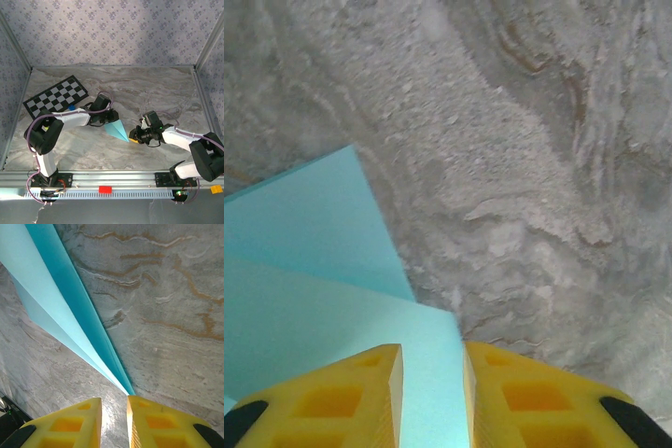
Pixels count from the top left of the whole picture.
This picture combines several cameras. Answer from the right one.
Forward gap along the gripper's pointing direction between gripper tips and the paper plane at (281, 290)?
about 0.016 m
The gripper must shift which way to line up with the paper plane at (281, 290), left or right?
left
